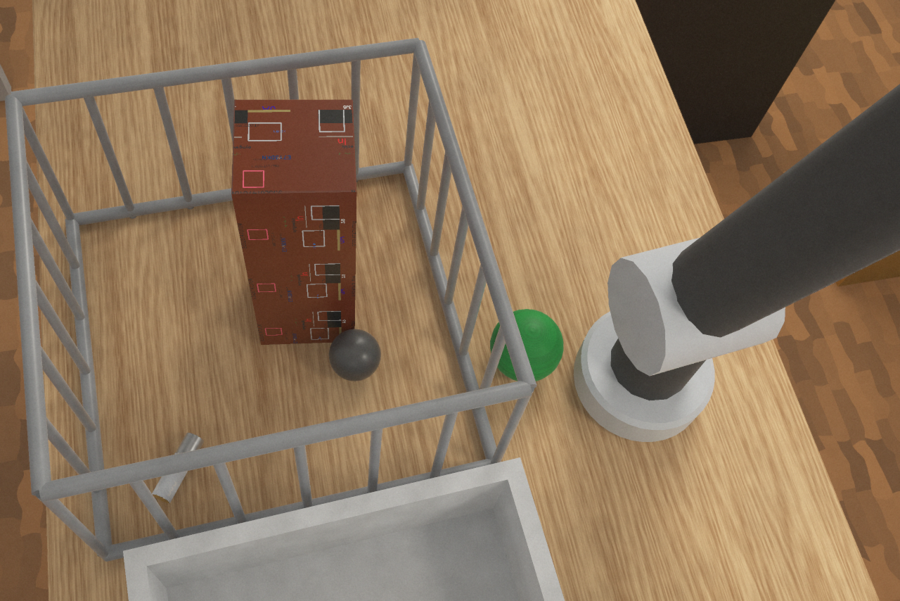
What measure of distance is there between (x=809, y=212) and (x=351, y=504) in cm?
33.6

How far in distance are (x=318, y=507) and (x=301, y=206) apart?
194mm

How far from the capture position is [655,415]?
700 millimetres

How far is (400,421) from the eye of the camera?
546 mm

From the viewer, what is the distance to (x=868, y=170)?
0.391 meters

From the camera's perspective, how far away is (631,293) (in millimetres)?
615

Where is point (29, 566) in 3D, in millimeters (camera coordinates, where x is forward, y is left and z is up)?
(1476, 663, -419)

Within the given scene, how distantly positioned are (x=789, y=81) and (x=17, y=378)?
5.606 feet

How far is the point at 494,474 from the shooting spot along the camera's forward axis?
62.5 cm

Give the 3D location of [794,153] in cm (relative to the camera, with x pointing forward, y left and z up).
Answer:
(201.2, -73.9, 31.5)

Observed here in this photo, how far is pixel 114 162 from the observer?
707mm

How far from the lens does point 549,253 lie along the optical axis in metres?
0.798

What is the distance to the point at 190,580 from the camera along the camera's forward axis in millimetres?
638

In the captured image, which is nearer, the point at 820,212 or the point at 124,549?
the point at 820,212

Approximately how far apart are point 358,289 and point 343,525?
21.6cm

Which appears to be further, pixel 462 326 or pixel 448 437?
pixel 462 326

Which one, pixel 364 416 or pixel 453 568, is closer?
pixel 364 416

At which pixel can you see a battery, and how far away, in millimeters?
(175,481), 665 millimeters
